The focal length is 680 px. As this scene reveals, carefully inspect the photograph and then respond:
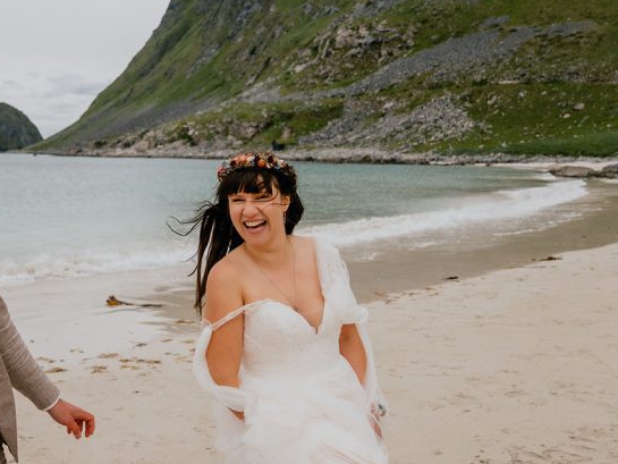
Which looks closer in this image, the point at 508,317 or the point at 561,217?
the point at 508,317

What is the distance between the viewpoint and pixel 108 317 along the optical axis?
11104 mm

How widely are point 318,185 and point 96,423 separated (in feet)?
147

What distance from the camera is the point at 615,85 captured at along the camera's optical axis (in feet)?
280

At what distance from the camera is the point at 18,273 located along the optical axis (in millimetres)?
15882

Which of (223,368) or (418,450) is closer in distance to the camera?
(223,368)

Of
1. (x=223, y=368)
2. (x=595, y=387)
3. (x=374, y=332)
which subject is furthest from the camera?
(x=374, y=332)

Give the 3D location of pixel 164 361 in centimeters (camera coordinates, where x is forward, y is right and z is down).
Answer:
(834, -179, 160)

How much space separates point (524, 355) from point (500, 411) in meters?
1.93

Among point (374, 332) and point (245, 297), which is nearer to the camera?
point (245, 297)

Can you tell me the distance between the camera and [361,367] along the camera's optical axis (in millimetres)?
3518

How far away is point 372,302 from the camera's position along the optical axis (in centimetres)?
1194

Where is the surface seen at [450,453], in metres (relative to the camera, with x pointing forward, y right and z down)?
(5.71, 1.09, 1.74)

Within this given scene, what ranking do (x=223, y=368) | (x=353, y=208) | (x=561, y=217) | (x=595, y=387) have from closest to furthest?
(x=223, y=368) → (x=595, y=387) → (x=561, y=217) → (x=353, y=208)

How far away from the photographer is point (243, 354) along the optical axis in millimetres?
3253

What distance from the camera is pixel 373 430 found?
3.29m

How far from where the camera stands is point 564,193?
37.2 m

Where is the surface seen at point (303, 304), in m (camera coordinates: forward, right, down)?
(3.37, -0.04, 0.35)

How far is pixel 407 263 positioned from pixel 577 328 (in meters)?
7.14

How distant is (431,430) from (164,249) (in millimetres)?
15739

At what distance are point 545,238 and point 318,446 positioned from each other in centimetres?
1846

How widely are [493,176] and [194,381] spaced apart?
5148 centimetres

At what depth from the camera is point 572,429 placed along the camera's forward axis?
20.3 feet
